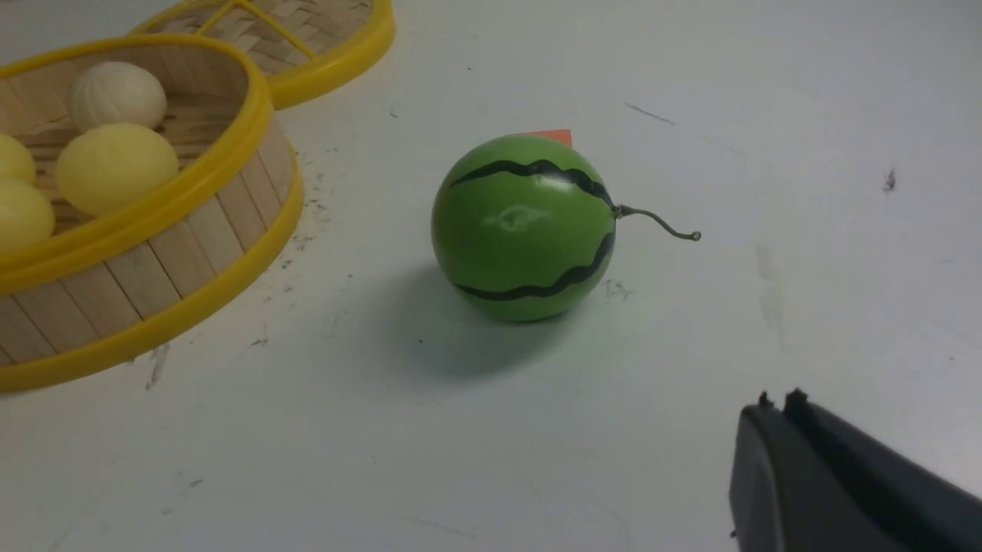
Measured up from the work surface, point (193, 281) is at twenty-one millimetres.
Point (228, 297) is zero millimetres above the work surface.
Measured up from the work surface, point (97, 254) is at fifty-five millimetres.
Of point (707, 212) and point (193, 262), point (707, 212) is lower.
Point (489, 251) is fifty-three millimetres above the work surface.
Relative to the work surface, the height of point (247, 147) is fifty-seven millimetres.
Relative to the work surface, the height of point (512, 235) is fifty-eight millimetres.
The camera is two hundred sixteen millimetres above the work surface.
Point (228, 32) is thirty-five millimetres above the work surface.
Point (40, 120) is thirty-four millimetres above the work surface.
